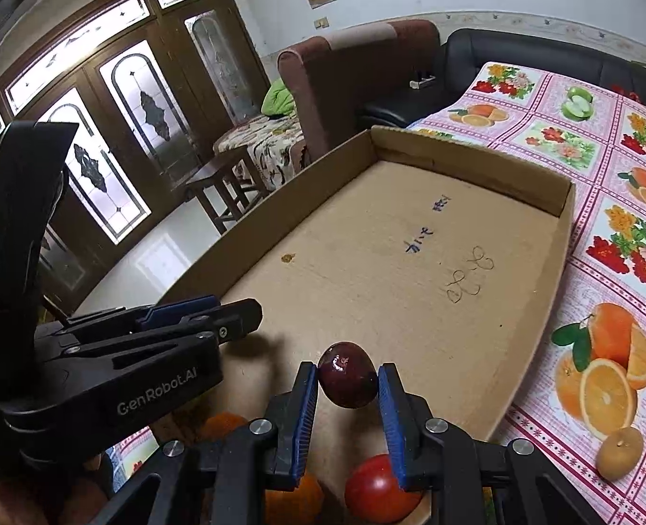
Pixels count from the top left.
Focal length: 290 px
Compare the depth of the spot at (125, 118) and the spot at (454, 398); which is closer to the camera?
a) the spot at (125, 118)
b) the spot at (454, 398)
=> b) the spot at (454, 398)
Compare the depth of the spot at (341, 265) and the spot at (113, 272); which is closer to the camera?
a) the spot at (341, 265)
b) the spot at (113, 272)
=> a) the spot at (341, 265)
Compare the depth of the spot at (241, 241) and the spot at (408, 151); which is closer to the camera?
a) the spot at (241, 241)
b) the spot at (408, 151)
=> a) the spot at (241, 241)
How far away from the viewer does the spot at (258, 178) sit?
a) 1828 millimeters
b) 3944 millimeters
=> a) 1828 millimeters
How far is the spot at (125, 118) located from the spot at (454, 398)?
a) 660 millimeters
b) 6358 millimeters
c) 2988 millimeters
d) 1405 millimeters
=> c) 2988 millimeters
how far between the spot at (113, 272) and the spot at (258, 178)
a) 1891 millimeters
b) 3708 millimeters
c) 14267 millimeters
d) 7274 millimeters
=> a) 1891 millimeters
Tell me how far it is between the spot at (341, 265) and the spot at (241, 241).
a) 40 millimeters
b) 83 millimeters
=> b) 83 millimeters
